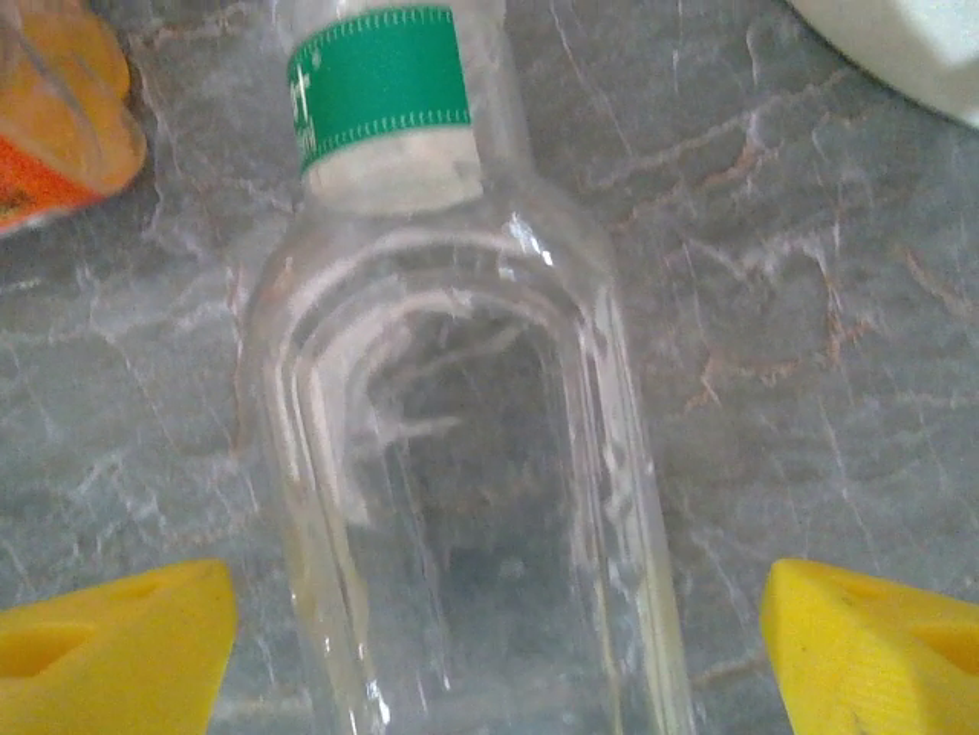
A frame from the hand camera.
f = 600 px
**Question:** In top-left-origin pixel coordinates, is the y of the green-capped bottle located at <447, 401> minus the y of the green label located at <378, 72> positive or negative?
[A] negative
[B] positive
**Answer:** B

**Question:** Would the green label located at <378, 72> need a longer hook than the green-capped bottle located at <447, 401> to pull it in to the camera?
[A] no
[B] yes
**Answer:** A

